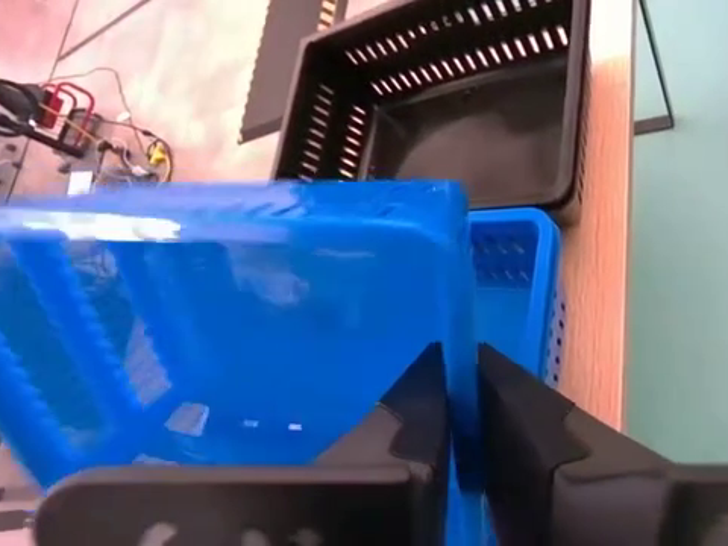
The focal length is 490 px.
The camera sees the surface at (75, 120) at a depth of 319.1cm.
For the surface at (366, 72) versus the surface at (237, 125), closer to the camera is the surface at (366, 72).
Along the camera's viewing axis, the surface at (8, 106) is 287.5cm out.
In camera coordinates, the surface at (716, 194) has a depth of 29.4cm.
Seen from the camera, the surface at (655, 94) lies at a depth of 33.3cm.
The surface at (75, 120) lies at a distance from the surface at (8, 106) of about 35.9cm.
